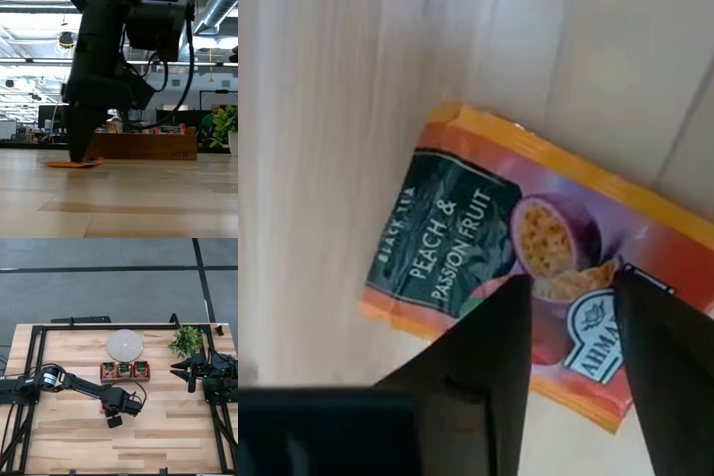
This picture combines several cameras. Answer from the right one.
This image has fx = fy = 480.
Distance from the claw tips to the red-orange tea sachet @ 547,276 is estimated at 13 millimeters.
